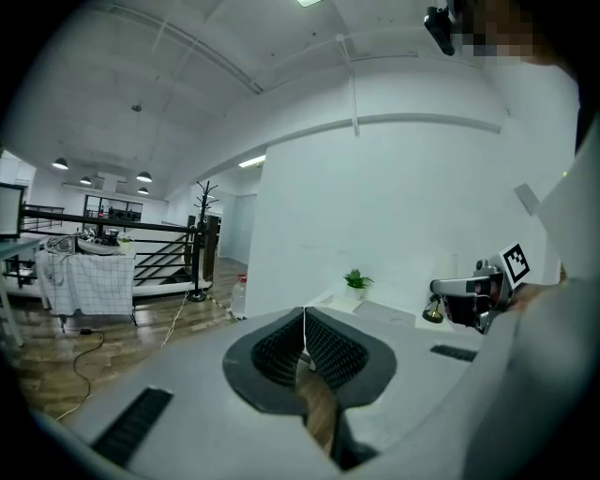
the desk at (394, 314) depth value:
51.1 centimeters.
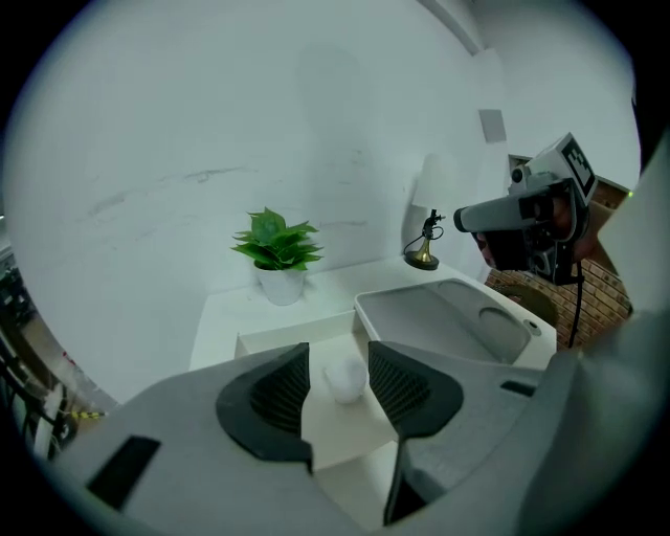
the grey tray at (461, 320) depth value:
19.3 centimeters.
